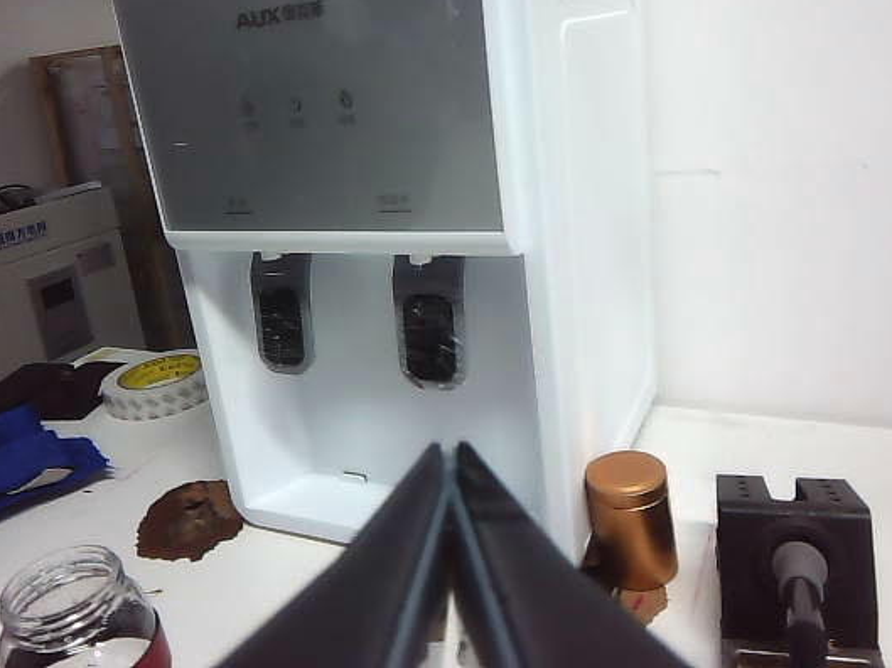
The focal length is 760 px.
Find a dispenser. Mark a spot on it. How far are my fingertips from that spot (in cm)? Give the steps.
Where the fingertips would meet: pixel (362, 560), depth ≈ 9.6 cm
Dispenser: pixel (385, 73), depth ≈ 36.6 cm
Ahead = object depth − fingertip depth = 36.6 − 9.6 = 27.0 cm
Right of the fingertips ≈ -1.5 cm
Down from the fingertips ≈ -12.7 cm
Straight-line distance = √(ahead² + right² + down²) = √(27.0² + (-1.5)² + (-12.7)²) = 29.9 cm
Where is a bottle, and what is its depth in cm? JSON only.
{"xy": [75, 609], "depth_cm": 29.6}
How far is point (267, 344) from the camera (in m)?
0.47
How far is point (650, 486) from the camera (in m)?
0.43
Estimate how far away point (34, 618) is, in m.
0.29
